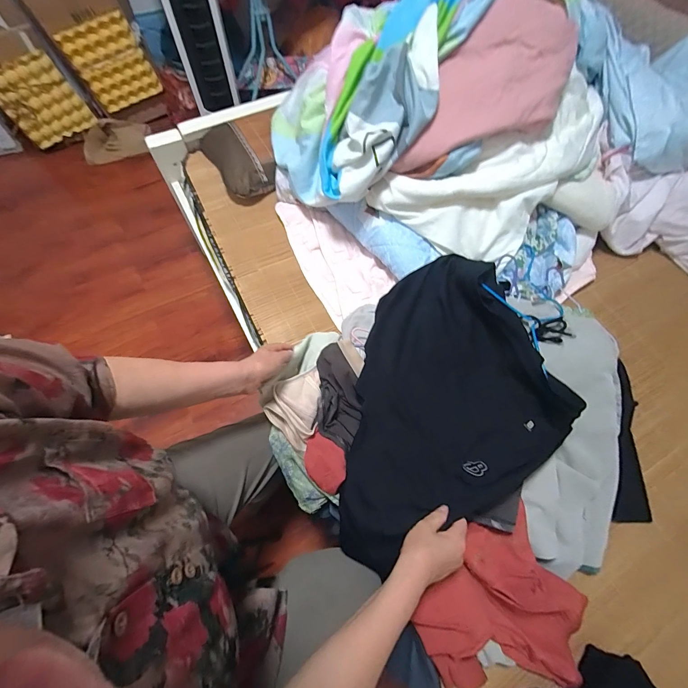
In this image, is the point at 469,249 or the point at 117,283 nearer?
the point at 469,249

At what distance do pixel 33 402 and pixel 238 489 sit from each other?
372mm

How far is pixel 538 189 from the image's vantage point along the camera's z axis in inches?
29.46

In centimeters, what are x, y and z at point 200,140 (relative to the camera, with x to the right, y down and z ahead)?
(-43.0, -61.0, 99.6)

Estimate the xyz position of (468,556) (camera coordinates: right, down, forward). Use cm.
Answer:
(19.4, 33.2, 51.8)

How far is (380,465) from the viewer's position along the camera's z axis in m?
0.57

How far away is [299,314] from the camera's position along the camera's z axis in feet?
2.67

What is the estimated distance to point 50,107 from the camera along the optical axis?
4.985 ft

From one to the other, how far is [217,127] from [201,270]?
528 mm

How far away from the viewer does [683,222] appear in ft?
2.83

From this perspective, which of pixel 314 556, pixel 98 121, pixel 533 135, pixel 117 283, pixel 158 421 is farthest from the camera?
pixel 98 121

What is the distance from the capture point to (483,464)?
53.1 cm

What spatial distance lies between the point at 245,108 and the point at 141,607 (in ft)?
4.03

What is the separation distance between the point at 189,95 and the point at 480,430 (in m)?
1.93

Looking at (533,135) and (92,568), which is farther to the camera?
(533,135)

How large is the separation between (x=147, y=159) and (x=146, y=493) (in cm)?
183.0

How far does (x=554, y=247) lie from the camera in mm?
820

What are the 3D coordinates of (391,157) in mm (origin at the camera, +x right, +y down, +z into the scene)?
(99, -390, 693)

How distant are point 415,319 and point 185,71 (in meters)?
1.77

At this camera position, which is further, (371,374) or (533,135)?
(533,135)

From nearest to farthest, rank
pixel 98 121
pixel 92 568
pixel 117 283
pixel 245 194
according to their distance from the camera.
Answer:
pixel 92 568
pixel 245 194
pixel 117 283
pixel 98 121

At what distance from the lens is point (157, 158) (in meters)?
1.02

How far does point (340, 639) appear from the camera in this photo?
0.38 metres
